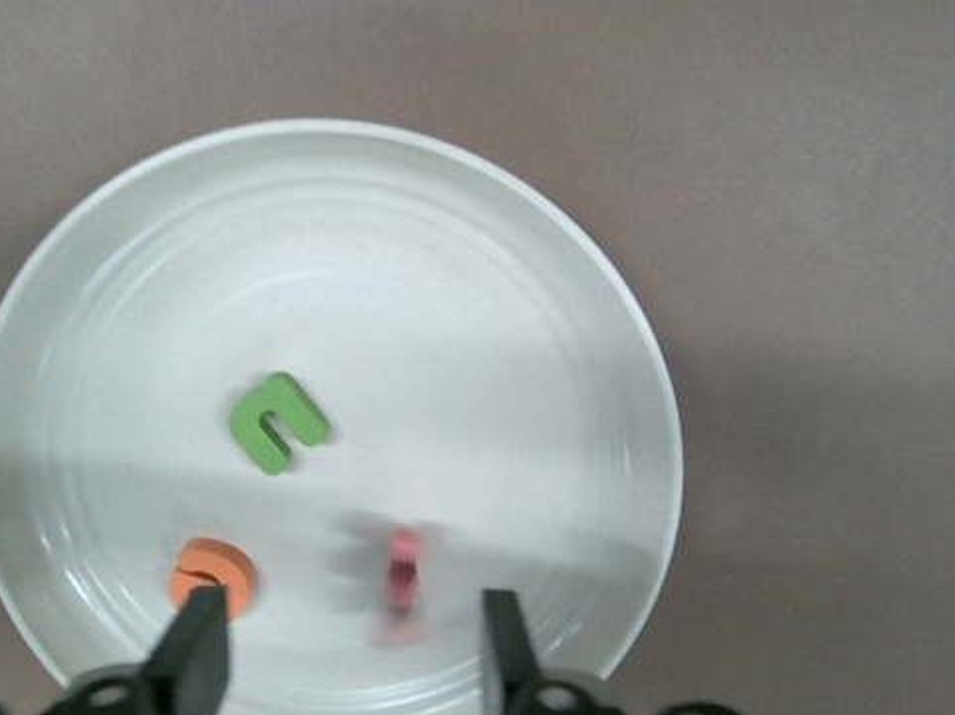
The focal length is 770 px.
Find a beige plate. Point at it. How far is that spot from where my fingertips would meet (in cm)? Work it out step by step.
Where the fingertips would meet: at (358, 630), depth ~ 16.4 cm
Beige plate: at (365, 252), depth ~ 21.7 cm
Forward = object depth - fingertip depth = 21.7 - 16.4 = 5.3 cm
Right of the fingertips ~ -0.1 cm
Down from the fingertips ~ -8.8 cm
Straight-line distance = sqrt(forward**2 + right**2 + down**2) = sqrt(5.3**2 + (-0.1)**2 + (-8.8)**2) = 10.3 cm
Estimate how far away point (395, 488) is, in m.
0.232
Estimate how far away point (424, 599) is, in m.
0.239
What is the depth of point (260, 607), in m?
0.240
